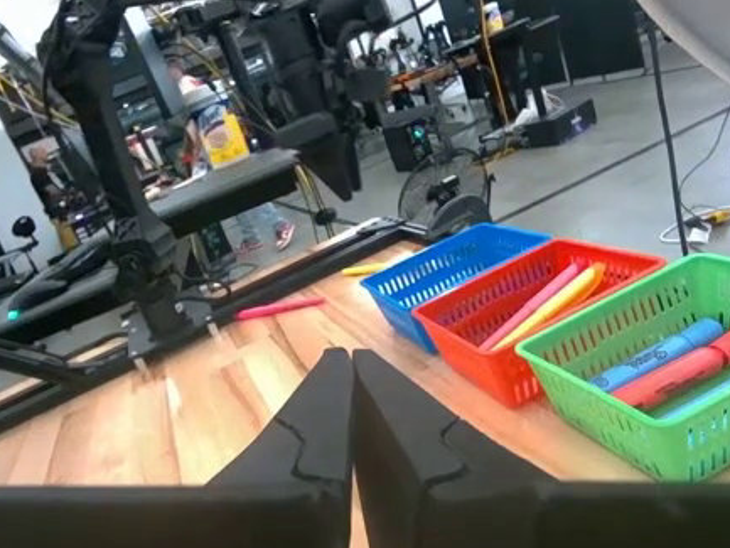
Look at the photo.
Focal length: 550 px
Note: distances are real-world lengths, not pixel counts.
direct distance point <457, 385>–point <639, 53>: 577.9 cm.
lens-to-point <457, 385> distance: 44.3 cm.
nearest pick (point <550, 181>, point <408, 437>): Point <408, 437>.
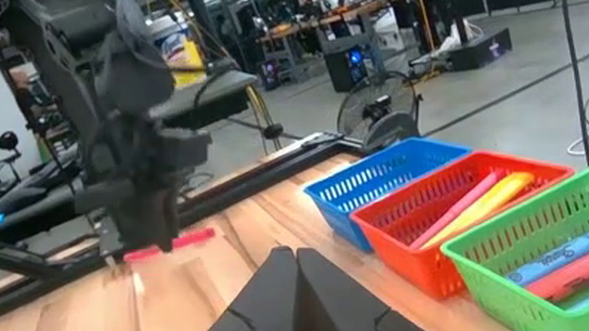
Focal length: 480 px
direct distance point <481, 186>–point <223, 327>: 44.1 cm.
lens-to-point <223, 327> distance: 6.6 cm.
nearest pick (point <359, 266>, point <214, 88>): Point <359, 266>.
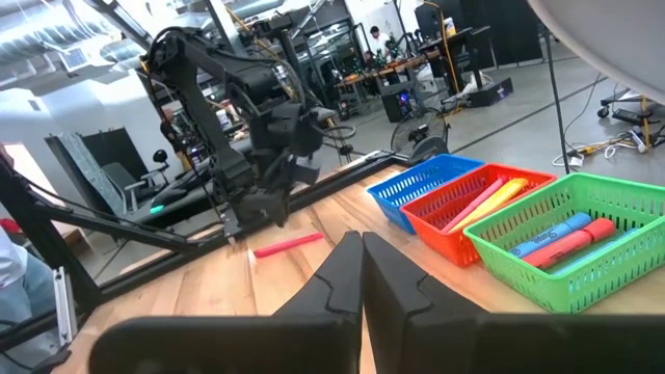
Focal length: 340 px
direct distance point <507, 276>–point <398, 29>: 516.4 cm.
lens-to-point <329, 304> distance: 6.1 cm.
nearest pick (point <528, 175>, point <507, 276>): Point <507, 276>.
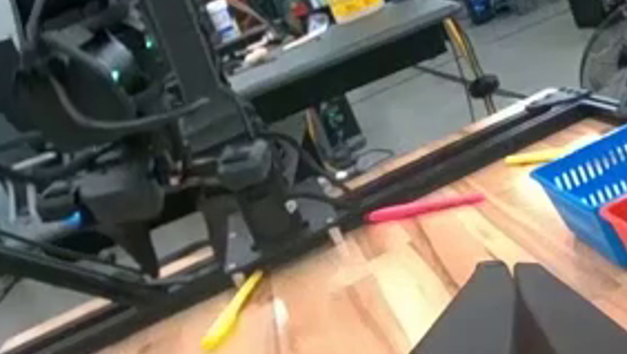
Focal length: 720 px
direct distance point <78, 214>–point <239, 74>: 63.1 cm.
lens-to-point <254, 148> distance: 73.0 cm.
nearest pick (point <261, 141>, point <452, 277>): Point <452, 277>.
